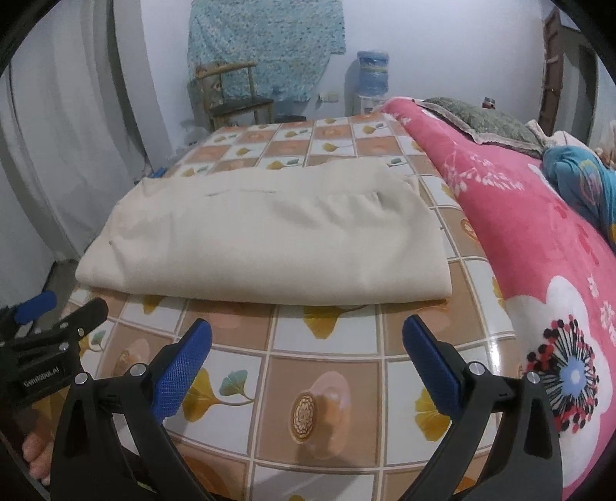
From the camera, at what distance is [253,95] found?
1.45 meters

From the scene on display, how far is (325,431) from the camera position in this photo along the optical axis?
5.60 inches

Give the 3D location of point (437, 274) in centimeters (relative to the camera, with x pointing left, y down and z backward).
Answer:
(-11.9, 1.7, -19.2)

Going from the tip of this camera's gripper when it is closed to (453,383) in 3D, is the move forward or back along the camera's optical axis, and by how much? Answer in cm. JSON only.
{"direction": "back", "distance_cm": 6.9}

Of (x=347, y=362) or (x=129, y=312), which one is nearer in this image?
(x=347, y=362)

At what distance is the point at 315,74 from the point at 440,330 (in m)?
2.06

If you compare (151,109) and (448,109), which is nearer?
(448,109)

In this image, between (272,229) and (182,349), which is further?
(272,229)

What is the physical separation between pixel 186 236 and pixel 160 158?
183.7cm

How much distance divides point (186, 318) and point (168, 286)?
3.9 centimetres

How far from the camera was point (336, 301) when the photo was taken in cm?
20.1

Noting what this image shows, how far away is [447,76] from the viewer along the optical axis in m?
1.31

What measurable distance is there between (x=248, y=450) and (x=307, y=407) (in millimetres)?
60

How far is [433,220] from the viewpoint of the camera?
23.7cm

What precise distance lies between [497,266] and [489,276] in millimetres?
34

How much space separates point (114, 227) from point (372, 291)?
0.39m

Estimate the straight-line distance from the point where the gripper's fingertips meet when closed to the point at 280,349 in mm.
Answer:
82

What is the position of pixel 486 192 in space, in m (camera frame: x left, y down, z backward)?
(-0.276, -0.096, -0.276)

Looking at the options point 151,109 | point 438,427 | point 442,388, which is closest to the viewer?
point 442,388

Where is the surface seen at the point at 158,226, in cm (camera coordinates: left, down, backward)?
(18.3, -3.7, -25.4)

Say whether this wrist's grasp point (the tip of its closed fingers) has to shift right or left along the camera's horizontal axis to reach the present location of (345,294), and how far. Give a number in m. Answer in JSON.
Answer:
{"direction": "right", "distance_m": 0.033}

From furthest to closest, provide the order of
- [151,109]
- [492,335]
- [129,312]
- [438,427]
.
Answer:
[151,109]
[129,312]
[492,335]
[438,427]

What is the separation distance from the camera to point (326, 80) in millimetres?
1579

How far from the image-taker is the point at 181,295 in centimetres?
21.4

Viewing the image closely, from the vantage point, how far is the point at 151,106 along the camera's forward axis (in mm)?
1202

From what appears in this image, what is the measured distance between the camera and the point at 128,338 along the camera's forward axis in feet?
0.66

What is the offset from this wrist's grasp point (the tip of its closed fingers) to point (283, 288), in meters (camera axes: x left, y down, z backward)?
(0.020, -0.009, -0.070)
